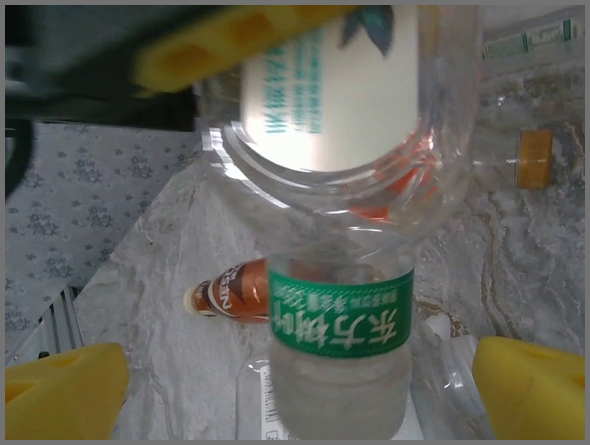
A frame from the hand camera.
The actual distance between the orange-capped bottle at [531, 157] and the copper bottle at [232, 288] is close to 238 mm.
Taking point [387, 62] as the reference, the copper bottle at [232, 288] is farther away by 235 mm.
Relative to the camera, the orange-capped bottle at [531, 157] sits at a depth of 228 mm.
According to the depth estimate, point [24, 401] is 63 mm from the camera.
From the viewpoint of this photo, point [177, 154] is 684 mm away.
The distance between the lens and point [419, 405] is 227 mm.
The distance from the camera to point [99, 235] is 648 mm.
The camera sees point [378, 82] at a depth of 62 mm.
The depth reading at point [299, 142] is 66 mm.
